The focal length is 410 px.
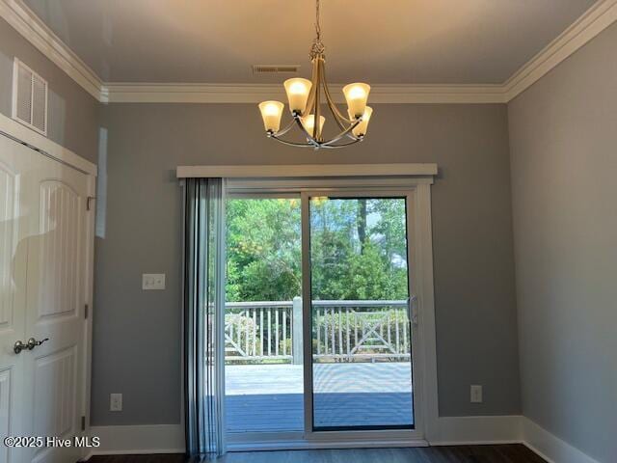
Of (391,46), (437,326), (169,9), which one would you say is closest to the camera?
(169,9)

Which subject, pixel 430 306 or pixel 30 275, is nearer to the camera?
pixel 30 275

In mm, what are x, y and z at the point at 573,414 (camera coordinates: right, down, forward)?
(1638, 1131, 2512)

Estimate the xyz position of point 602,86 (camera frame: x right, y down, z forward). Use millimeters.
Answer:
(1635, -808, 2260)

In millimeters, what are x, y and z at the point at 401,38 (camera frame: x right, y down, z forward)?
(570, -1184, 2486)

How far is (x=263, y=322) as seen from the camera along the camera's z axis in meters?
3.15

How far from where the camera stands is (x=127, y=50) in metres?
2.60

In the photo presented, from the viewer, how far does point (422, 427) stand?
305 cm

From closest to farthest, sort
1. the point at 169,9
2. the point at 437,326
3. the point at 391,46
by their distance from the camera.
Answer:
the point at 169,9
the point at 391,46
the point at 437,326

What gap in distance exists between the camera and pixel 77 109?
9.18 feet

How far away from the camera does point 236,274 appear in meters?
3.16

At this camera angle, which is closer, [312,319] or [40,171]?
[40,171]

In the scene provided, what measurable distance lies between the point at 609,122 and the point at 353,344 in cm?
216

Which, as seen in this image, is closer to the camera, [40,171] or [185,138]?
[40,171]

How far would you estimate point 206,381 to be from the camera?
2.89 m

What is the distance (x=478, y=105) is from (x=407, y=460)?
8.82ft

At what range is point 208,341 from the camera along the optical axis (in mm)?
2902

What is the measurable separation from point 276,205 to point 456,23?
67.5 inches

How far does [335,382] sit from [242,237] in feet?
4.36

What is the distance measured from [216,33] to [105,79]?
3.60ft

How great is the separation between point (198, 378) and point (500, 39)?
9.87 feet

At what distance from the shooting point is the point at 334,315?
315 centimetres

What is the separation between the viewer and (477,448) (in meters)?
2.95
